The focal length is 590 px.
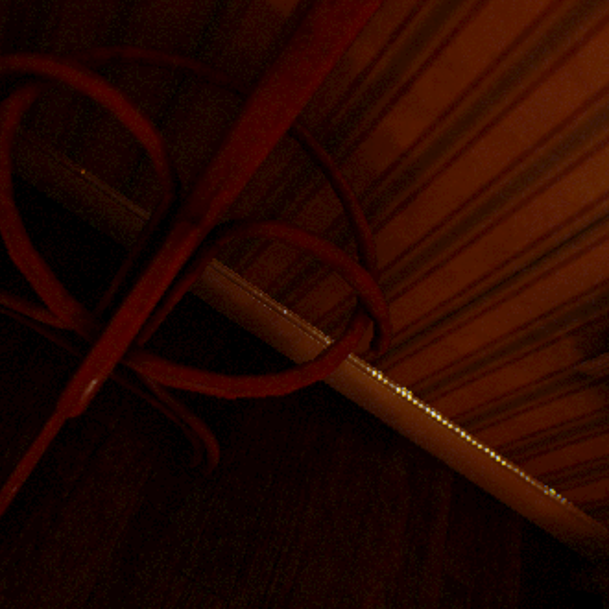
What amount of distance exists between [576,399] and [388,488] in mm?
540

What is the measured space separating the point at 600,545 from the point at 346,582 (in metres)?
0.92

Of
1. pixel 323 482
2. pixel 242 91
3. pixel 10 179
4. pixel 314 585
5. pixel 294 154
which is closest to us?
pixel 10 179

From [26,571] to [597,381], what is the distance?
51.8 inches

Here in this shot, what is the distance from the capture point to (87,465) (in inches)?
49.6

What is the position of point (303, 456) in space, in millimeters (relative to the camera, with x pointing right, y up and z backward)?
(-11, -405, -1591)

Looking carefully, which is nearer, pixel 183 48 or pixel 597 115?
pixel 597 115

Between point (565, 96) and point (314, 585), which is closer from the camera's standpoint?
point (565, 96)

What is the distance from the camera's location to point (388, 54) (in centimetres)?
106

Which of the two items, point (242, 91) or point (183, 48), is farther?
point (183, 48)

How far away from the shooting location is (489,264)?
4.33 ft

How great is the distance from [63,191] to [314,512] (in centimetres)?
106

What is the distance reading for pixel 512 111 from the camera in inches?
42.4

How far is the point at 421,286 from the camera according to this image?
1.41m

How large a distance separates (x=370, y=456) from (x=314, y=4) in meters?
1.36

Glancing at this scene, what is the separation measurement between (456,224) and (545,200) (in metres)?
0.17

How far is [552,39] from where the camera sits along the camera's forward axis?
981 millimetres

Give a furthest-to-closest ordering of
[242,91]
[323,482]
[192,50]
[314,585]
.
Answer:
[323,482], [314,585], [192,50], [242,91]

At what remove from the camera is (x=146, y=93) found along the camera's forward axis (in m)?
1.24

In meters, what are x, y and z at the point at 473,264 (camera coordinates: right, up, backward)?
(0.36, 0.09, -1.33)

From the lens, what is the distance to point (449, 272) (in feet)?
4.47

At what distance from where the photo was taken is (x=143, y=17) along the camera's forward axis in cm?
112

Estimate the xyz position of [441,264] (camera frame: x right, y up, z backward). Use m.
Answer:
(0.30, 0.09, -1.35)
